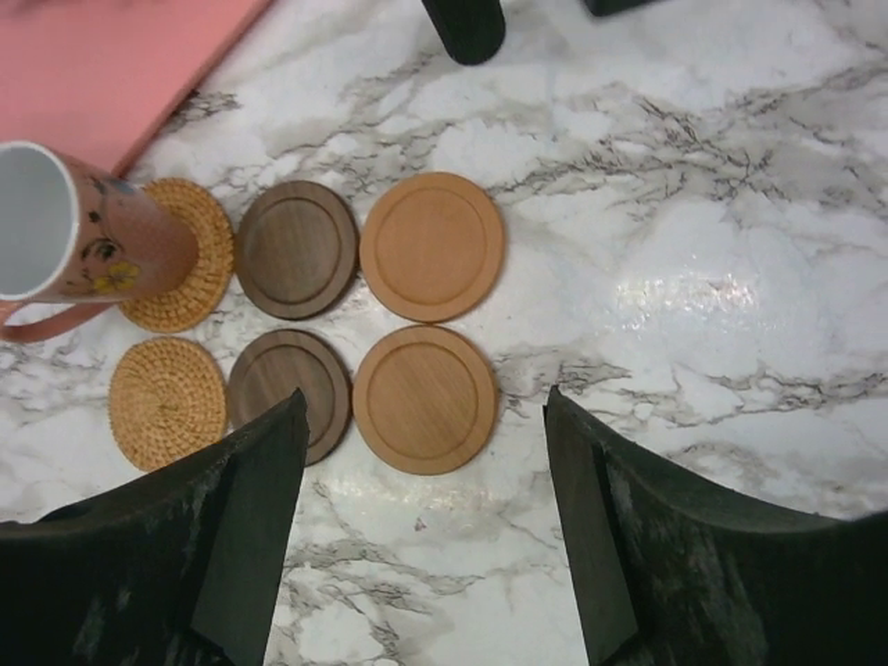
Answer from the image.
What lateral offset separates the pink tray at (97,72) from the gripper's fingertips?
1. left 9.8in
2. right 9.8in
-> 1. left 9.8in
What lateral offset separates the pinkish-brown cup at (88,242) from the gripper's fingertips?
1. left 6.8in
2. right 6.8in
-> 1. left 6.8in
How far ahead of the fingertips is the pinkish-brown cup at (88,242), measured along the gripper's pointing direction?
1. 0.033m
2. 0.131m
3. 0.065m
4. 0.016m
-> 2. 0.131m
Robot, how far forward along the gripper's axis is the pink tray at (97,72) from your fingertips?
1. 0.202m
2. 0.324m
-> 2. 0.324m
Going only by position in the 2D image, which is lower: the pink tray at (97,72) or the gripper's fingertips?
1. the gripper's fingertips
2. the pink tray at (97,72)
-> 1. the gripper's fingertips
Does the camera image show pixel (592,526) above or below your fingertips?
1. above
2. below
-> 2. below
